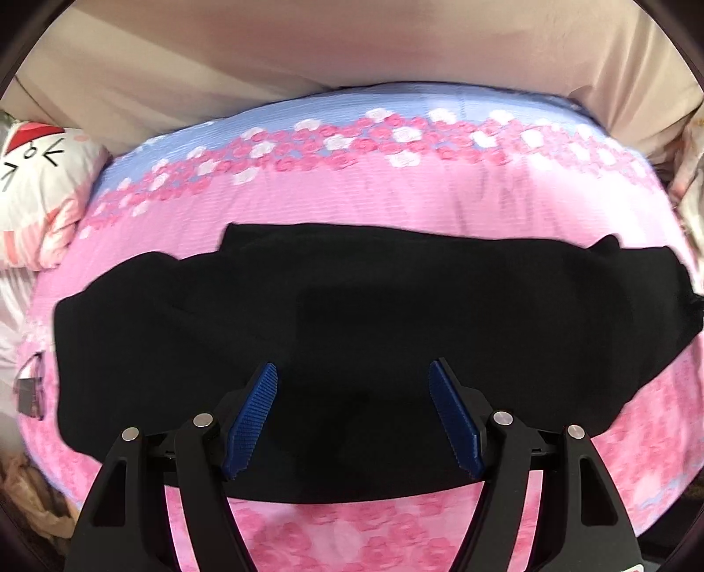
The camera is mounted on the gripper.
which nearer point [459, 225] vs point [448, 154] - Point [459, 225]
point [313, 288] camera depth - 20.7 centimeters
point [203, 186] distance to camera - 30.6 centimeters
sensor-to-point [380, 308] distance - 19.9 centimeters
line length point [429, 511] to point [384, 316] - 15.1 centimeters
depth reading for point [384, 316] - 19.6 centimeters
